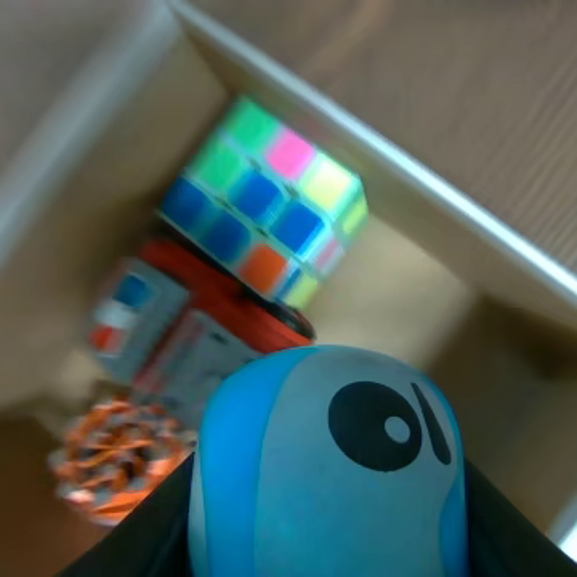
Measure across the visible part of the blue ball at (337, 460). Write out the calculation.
Physical size ≈ 3.9 cm
Endpoints: (197, 462), (463, 460)
Size in the image = √((463 - 197)² + (462 - 460)²) = 266 px
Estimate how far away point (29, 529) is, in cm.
19.7
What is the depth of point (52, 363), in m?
0.246
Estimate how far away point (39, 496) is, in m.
0.214
